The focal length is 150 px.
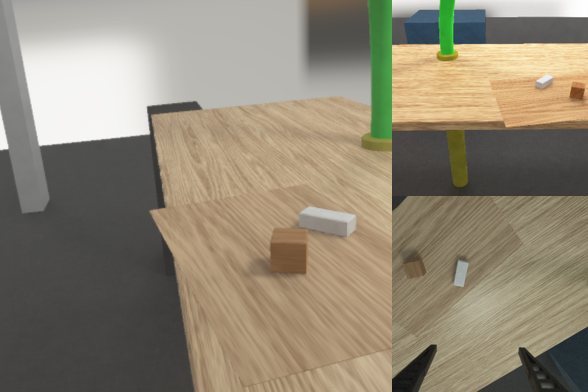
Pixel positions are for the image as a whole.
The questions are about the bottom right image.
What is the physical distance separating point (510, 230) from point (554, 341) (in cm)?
41.8

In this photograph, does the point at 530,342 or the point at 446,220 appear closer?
the point at 446,220

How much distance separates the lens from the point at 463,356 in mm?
510

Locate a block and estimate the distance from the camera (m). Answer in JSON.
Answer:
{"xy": [460, 273], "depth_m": 0.386}

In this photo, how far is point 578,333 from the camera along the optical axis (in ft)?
5.439

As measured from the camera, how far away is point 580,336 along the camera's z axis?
1.619 meters

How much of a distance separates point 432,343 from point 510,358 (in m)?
0.280

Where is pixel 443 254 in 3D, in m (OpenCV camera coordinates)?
(-0.118, -0.100, 0.380)

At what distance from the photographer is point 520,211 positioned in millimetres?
386

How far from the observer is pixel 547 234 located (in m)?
0.422

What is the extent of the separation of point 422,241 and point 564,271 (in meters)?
0.408

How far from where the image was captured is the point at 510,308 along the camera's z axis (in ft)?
1.580

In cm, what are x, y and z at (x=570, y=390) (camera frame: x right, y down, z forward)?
(103.7, 124.3, 205.1)

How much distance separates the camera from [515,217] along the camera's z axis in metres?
0.388

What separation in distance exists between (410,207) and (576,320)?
1.968 feet

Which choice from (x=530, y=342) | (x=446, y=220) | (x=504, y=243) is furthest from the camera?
(x=530, y=342)

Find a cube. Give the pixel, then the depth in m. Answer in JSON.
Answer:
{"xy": [414, 268], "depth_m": 0.342}

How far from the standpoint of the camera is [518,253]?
16.65 inches
